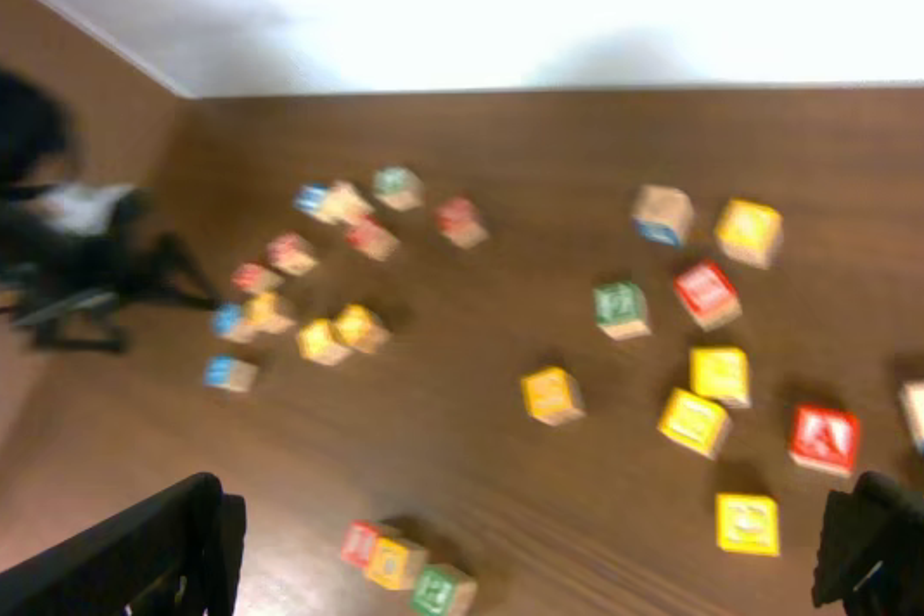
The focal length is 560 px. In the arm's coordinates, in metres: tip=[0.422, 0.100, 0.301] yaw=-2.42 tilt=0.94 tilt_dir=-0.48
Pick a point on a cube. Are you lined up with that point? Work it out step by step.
Cube: at (746, 514)
Going straight down, the gripper lands at: (721, 543)
Gap right in the image ≈ 0.020 m
Gap up in the image ≈ 0.015 m
Image right, in the arm's axes = (cos(yaw), sin(yaw)) = (cos(-2.42), sin(-2.42)) = (-0.751, -0.661)
Image up, in the arm's axes = (-sin(yaw), cos(yaw)) = (0.661, -0.751)
Move = gap right × image right + gap up × image up = 0.020 × (-0.751, -0.661) + 0.015 × (0.661, -0.751) = (-0.005, -0.024) m
Target = tip + move = (0.422, 0.100) + (-0.005, -0.024) = (0.417, 0.076) m
Distance to move = √((-0.005)² + (-0.024)²) = 0.025 m
Lined up (within 0.02 m)? 0.025 ≥ 0.02, so no
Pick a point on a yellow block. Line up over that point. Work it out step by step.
Yellow block: at (698, 419)
Going straight down, the gripper lands at: (721, 543)
Gap right in the image ≈ 0.000 m
Gap up in the image ≈ 0.072 m
Image right, in the arm's axes = (cos(yaw), sin(yaw)) = (cos(-2.42), sin(-2.42)) = (-0.751, -0.661)
Image up, in the arm's axes = (-sin(yaw), cos(yaw)) = (0.661, -0.751)
Move = gap right × image right + gap up × image up = 0.000 × (-0.751, -0.661) + 0.072 × (0.661, -0.751) = (0.048, -0.054) m
Target = tip + move = (0.422, 0.100) + (0.048, -0.054) = (0.470, 0.046) m
Distance to move = √(0.048² + (-0.054)²) = 0.072 m
Lined up to begin with (within 0.02 m)? 0.072 ≥ 0.02, so no
